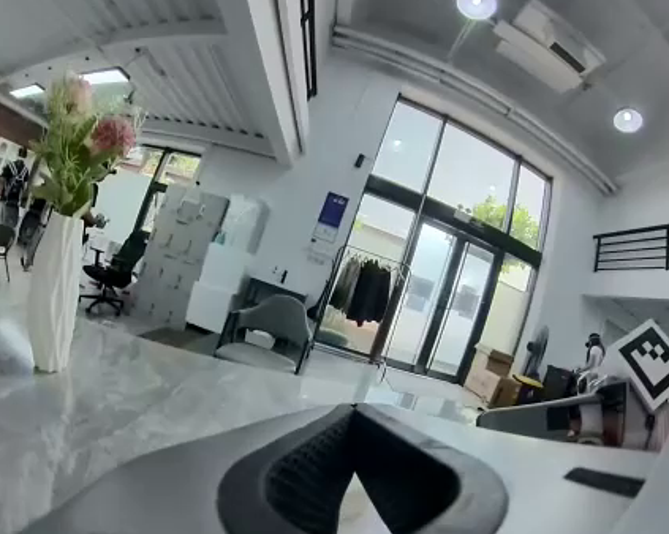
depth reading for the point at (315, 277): 10.4 ft
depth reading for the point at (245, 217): 9.5 ft
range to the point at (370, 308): 9.5 ft
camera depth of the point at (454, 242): 12.0 ft
